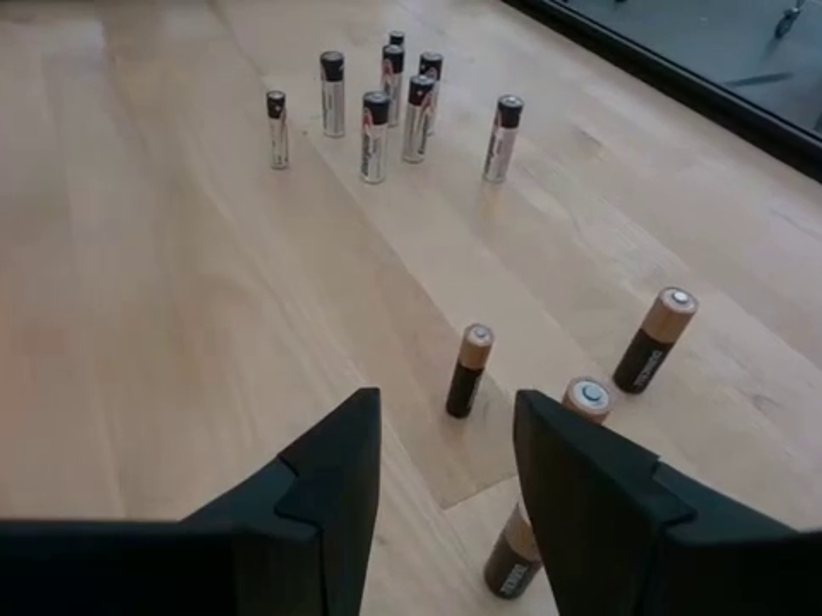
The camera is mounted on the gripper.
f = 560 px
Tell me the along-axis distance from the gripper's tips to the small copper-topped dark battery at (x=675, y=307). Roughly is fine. 8 centimeters
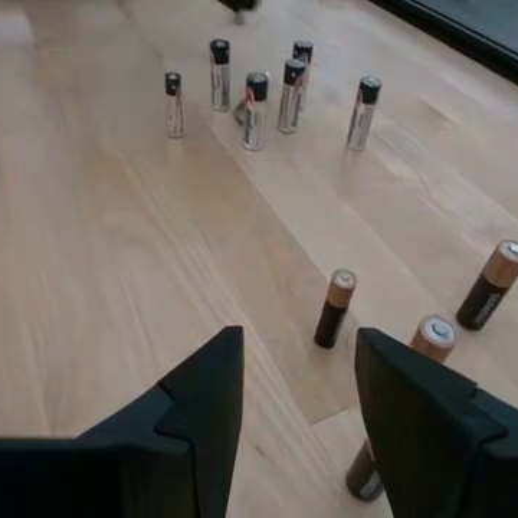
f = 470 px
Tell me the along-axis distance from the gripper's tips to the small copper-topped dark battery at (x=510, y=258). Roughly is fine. 8 centimeters
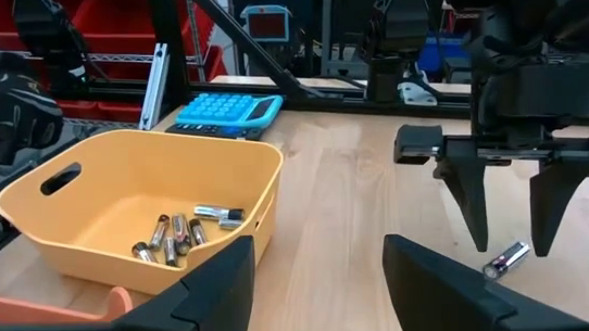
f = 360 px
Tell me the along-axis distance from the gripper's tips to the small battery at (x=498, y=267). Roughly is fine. 14 centimeters
